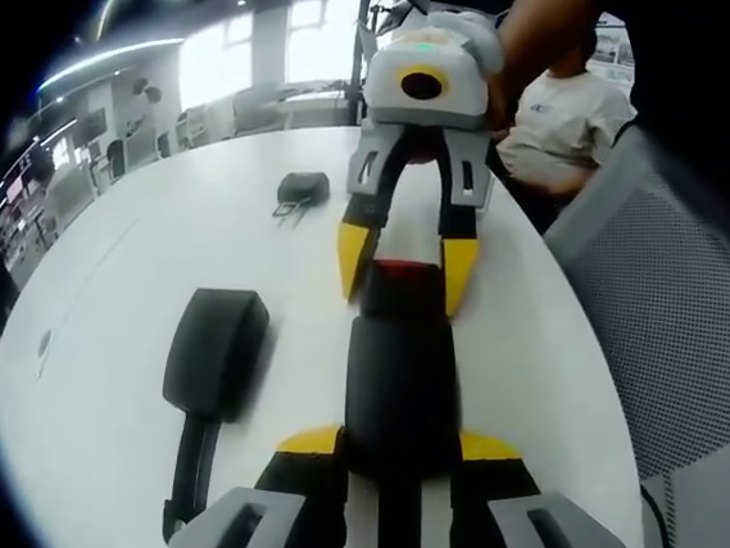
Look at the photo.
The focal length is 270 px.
Say the depth of the spot at pixel (198, 413).
A) 107 mm B) 234 mm
Answer:
A)
Length of the straight line joining the spot at pixel (529, 268) and the spot at pixel (493, 393)?
A) 135 mm B) 214 mm C) 85 mm
Answer:
A)
How far from the camera would you say the spot at pixel (178, 280) is?
A) 207 mm B) 309 mm
Answer:
A)
Need depth of the spot at pixel (562, 431) from the camera.
A) 106 mm B) 196 mm
Answer:
A)
Tell me the distance from the camera to the spot at pixel (297, 84).
A) 7196 mm B) 3791 mm C) 25933 mm D) 13661 mm
Answer:
B)
